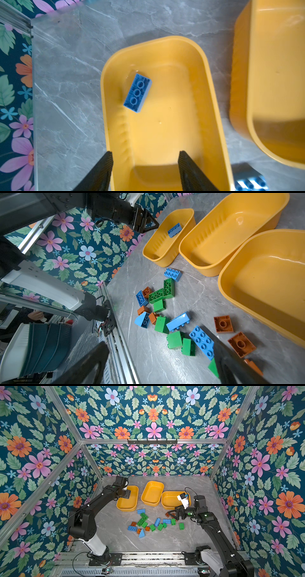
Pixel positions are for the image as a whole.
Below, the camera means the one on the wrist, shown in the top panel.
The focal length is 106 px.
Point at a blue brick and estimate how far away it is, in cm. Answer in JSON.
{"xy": [137, 93], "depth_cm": 20.4}
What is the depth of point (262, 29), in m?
0.189
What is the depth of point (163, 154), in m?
0.204
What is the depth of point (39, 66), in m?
0.288
